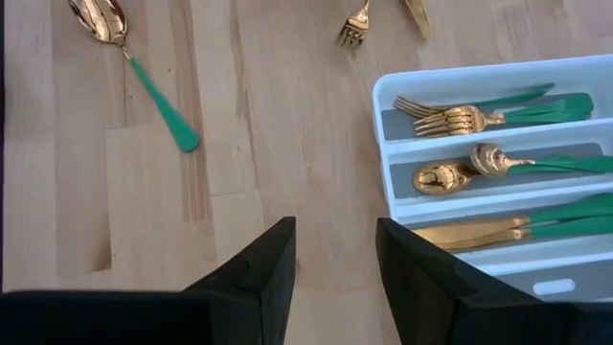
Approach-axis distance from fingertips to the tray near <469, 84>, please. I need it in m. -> 0.211 metres
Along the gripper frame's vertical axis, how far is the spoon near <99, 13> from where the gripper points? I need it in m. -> 0.097 metres up
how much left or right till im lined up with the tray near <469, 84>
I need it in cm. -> 14.4 centimetres right
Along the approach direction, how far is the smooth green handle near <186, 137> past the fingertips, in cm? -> 19.6 centimetres
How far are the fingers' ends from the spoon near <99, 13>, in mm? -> 337 millimetres
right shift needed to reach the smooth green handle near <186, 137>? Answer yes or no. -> No
